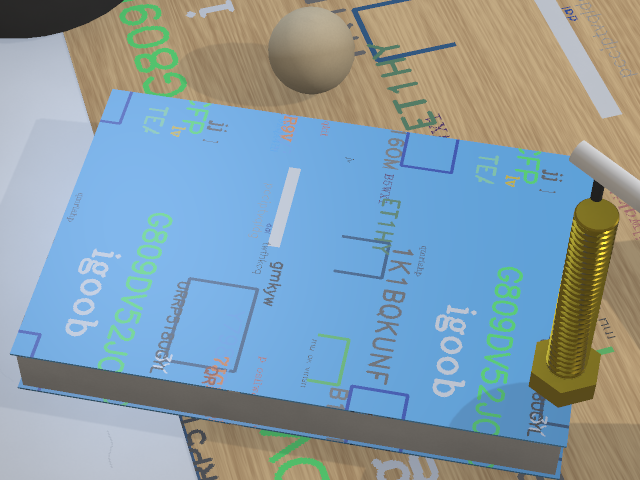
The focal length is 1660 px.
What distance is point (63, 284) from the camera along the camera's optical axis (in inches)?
28.23

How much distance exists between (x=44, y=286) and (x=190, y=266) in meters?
0.064

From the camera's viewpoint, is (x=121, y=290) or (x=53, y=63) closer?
(x=121, y=290)

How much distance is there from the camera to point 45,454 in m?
0.693

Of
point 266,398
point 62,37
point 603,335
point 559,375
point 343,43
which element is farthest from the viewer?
point 62,37

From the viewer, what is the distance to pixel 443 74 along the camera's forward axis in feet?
2.745

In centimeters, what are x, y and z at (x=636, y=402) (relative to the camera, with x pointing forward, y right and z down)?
(71.0, 13.6, 7.0)

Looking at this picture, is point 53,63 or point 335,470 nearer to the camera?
point 335,470

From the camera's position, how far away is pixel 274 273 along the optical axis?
0.722 meters

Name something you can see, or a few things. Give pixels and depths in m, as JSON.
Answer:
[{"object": "ball", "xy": [311, 50], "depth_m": 0.795}]

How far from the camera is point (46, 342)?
697 mm

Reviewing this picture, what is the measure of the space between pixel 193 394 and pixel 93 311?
5.8 cm

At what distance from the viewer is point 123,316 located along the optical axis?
2.317 feet

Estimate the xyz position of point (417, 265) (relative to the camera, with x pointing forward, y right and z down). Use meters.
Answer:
(0.725, 0.043, 0.011)

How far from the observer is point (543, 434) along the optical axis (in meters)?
0.669

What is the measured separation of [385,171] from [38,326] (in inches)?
6.85

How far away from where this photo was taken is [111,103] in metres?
0.787

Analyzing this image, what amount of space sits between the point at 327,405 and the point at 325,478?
3.2 cm
